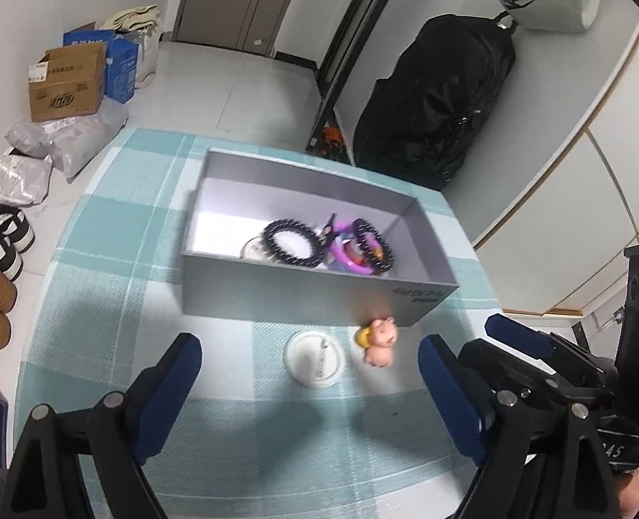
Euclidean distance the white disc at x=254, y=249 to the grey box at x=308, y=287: 7.8 centimetres
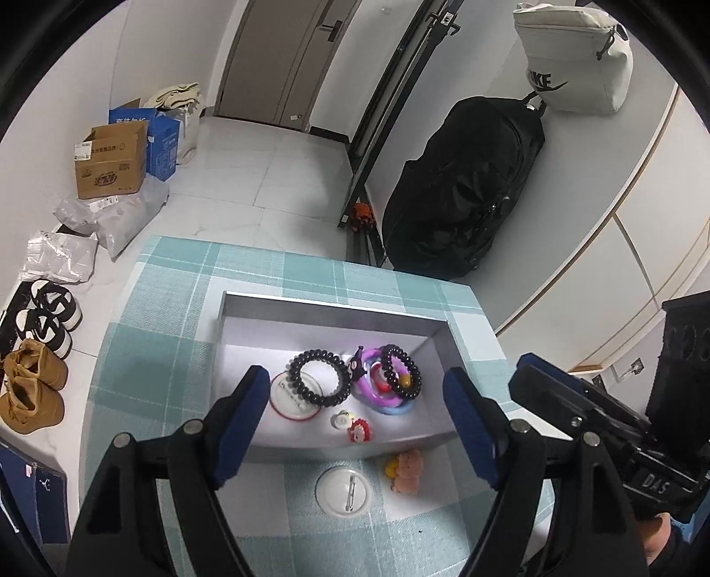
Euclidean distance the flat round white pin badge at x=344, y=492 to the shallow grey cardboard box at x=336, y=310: 13.3 centimetres
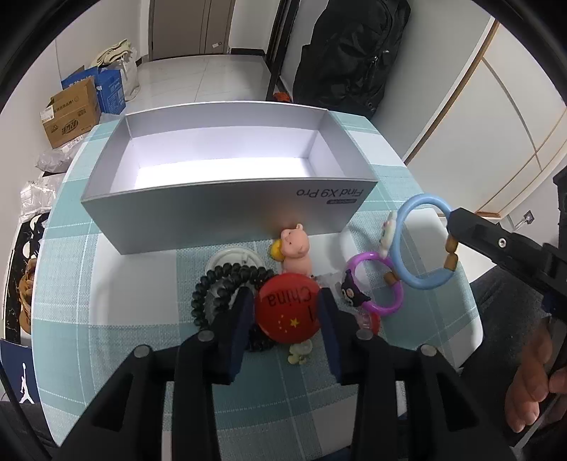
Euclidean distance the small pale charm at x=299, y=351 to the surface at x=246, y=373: 3.6 centimetres
